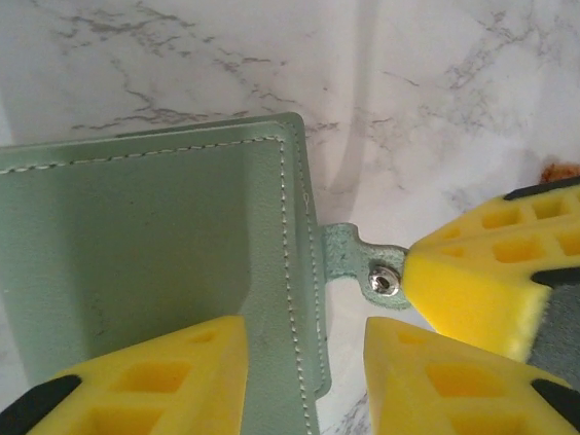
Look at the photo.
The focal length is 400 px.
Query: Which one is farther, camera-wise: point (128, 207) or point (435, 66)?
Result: Point (435, 66).
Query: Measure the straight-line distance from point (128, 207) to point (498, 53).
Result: 8.8 in.
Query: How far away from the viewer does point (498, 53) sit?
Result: 8.7 in.
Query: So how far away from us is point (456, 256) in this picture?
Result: 4.1 in.
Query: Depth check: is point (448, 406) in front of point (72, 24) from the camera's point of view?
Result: Yes.
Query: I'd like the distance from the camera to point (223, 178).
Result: 3.4 in.
